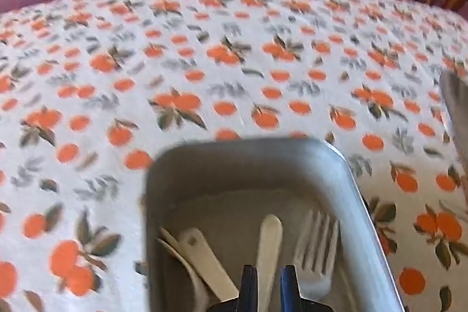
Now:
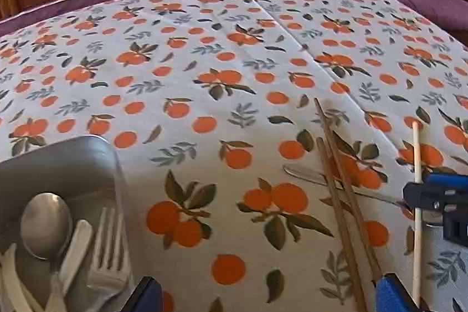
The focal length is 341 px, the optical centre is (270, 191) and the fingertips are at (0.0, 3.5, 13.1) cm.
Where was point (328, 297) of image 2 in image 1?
out of view
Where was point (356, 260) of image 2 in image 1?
out of view
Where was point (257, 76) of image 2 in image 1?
[406, 103]
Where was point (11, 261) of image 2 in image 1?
[205, 247]
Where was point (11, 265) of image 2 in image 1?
[206, 251]
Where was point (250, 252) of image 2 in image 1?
[427, 269]
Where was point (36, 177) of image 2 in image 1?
[233, 163]
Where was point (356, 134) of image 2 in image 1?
out of view
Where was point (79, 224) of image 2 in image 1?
[268, 219]
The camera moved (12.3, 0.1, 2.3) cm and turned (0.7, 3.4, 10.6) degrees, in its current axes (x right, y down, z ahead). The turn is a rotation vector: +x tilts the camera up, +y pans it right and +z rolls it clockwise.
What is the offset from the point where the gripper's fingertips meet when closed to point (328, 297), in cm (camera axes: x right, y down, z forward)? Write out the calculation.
Match in image 1: out of view, so can't triangulate
Estimated depth: about 19.4 cm
Right of the camera: about 3.5 cm
Down from the camera: about 6.3 cm
Offset = (right, down, depth) - fingertips = (3.5, 6.3, 19.4) - (0.0, 3.5, 13.1) = (3.5, 2.8, 6.3) cm
Between the fingers? no
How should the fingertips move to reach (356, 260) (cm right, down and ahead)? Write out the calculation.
Match in image 1: out of view, so can't triangulate
Estimated depth: about 21.1 cm
Right of the camera: about 5.6 cm
Down from the camera: about 4.5 cm
Offset = (right, down, depth) - fingertips = (5.6, 4.5, 21.1) - (0.0, 3.5, 13.1) = (5.6, 1.0, 8.0) cm
Between the fingers? no
